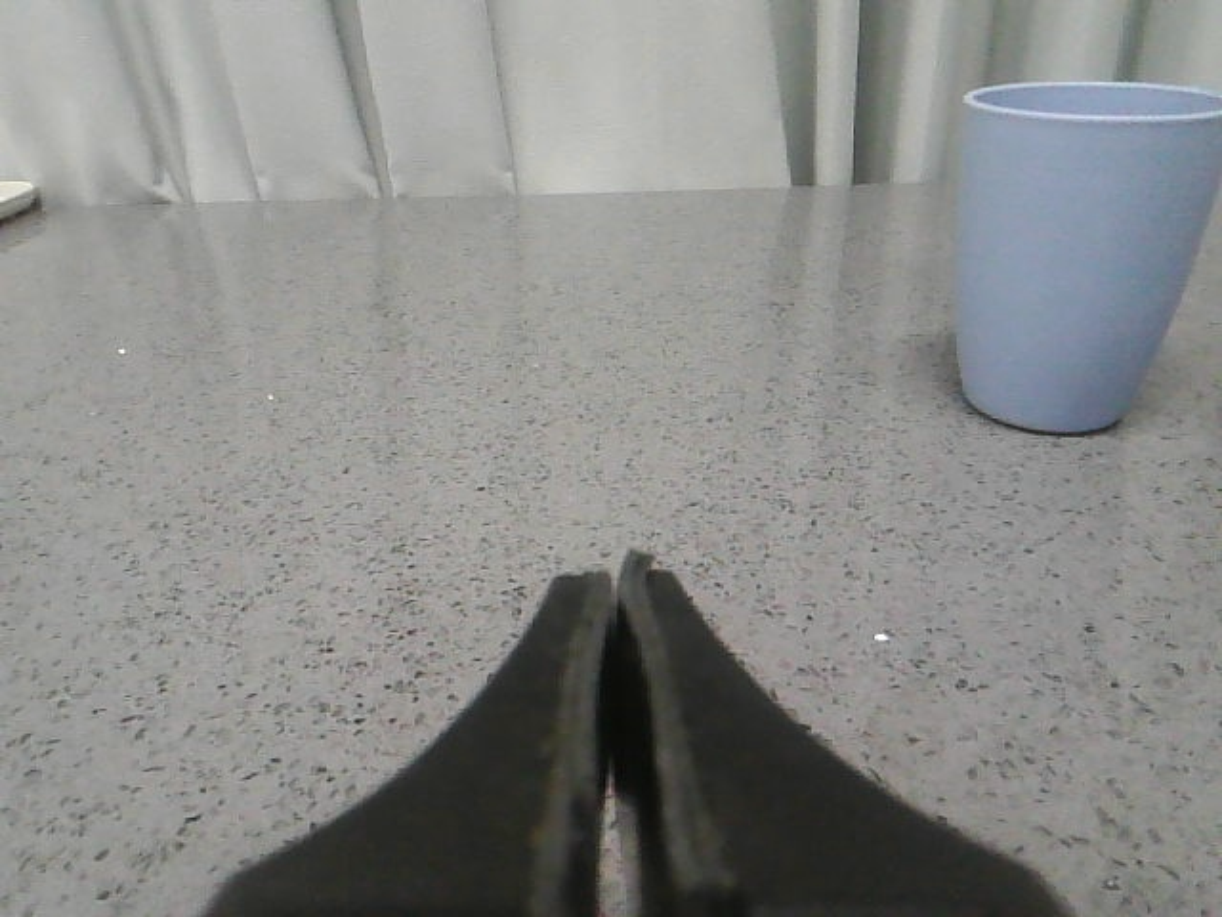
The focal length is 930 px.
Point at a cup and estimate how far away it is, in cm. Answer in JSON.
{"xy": [1089, 180], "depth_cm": 27.0}
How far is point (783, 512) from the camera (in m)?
0.280
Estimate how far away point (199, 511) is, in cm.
29.1
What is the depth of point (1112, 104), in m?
0.321
